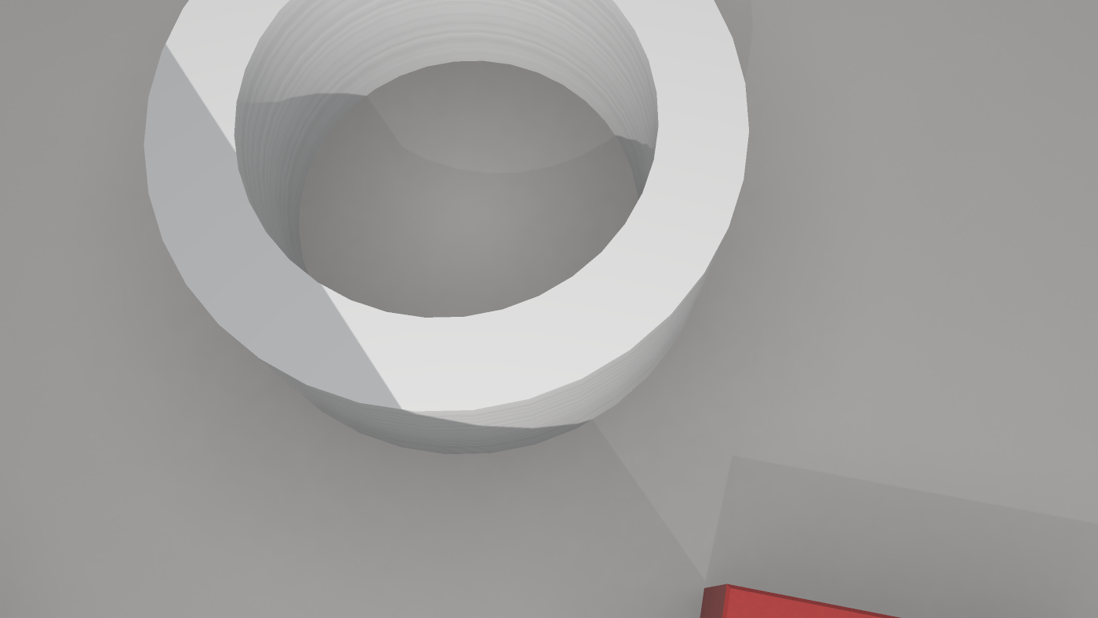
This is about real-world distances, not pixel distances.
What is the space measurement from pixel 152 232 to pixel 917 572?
17.8 centimetres

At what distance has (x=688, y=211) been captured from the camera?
0.597ft

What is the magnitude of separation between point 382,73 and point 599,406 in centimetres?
9.2

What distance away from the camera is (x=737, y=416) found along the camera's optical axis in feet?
0.722

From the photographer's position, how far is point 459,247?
0.759 feet

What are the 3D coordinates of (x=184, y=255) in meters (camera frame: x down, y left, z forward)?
(-0.009, 0.063, 0.181)

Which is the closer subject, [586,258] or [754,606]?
[754,606]

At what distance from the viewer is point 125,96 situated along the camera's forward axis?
24.3 cm

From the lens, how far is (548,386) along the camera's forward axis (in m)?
0.173

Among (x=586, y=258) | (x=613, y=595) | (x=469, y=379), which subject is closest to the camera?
(x=469, y=379)

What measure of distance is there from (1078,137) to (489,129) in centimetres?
13.4

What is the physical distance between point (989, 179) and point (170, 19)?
0.193 metres

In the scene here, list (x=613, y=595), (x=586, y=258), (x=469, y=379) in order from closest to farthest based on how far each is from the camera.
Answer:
(x=469, y=379) → (x=613, y=595) → (x=586, y=258)

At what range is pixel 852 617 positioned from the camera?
0.587 ft

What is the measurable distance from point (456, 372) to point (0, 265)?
0.122 metres

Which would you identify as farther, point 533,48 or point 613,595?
point 533,48

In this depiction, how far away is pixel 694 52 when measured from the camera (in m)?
0.190

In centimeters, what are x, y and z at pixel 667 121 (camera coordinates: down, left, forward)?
(-3.4, -2.1, 18.7)

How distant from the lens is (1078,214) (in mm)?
232

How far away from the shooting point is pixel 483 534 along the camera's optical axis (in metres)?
0.214

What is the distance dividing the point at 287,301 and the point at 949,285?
0.141m

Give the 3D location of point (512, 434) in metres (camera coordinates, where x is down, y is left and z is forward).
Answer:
(0.024, 0.007, 0.202)
